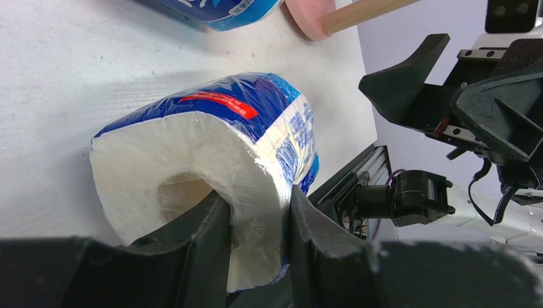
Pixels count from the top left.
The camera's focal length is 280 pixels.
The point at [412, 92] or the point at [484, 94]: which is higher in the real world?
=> the point at [484, 94]
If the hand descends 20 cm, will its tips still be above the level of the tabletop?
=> no
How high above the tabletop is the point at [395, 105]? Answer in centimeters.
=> 13.6 cm
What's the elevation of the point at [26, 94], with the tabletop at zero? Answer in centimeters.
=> 0.0 cm
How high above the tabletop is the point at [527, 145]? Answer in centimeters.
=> 22.6 cm
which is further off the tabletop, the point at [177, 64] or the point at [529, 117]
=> the point at [529, 117]
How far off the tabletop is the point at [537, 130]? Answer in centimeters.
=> 23.2 cm
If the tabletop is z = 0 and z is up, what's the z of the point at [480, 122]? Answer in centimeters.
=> 20.0 cm
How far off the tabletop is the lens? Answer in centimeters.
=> 18.9 cm
